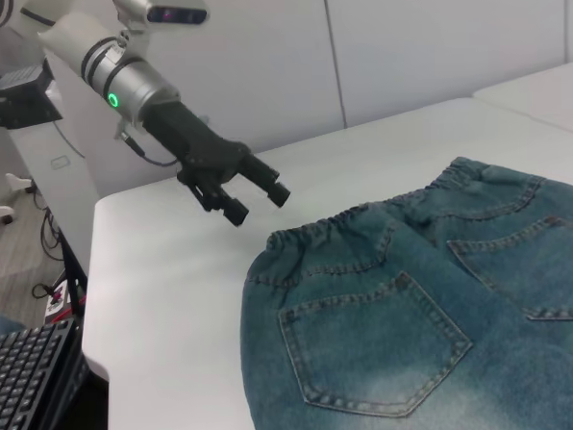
Estimate the distance between the camera and point (193, 398). (in mm)
about 437 millimetres

What is the Euclidean distance between point (359, 339) and point (52, 246), in mm?
about 2591 millimetres

Let me know the depth of point (61, 126). (in mm)
about 1726 millimetres

I need to know: is point (169, 408) nearer the camera than point (448, 175) is?
yes

Which sits further from the lens, point (359, 339) or point (52, 246)?
point (52, 246)

Looking at this photo, what's the depth of point (266, 330), in mm?
about 486 millimetres

Length of the straight line joining point (266, 330) and point (61, 126), in mm?
about 1442 millimetres

What distance is there between point (448, 175) and point (193, 398), in mm?
about 380 millimetres

